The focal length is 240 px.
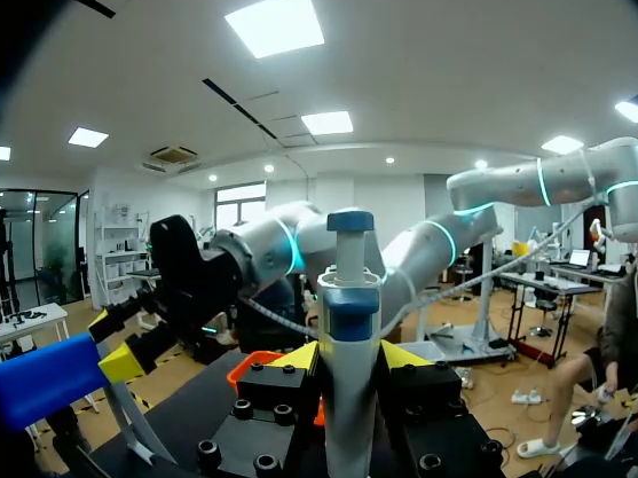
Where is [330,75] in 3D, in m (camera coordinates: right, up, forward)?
(0.060, 1.556, 1.927)

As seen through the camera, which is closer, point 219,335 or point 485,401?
point 485,401

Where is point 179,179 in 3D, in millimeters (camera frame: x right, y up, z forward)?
(-3109, 1331, 4628)

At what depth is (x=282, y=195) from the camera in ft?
18.748

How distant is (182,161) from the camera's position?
379.3cm

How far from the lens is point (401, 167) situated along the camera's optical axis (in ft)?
15.402

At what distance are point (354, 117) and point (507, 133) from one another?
2.269 meters

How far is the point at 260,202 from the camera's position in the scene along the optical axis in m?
5.811

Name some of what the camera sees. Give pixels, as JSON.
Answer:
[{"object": "pipette", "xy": [349, 310]}]

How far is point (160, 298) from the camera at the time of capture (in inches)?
8.67

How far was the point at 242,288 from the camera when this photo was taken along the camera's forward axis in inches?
10.64

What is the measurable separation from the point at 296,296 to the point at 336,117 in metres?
2.232

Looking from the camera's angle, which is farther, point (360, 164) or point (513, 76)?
point (360, 164)

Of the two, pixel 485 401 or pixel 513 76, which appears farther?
pixel 513 76

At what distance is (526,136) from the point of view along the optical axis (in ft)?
7.848

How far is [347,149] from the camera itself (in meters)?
3.839

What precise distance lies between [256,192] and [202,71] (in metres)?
4.261

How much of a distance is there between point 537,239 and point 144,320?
24.212ft
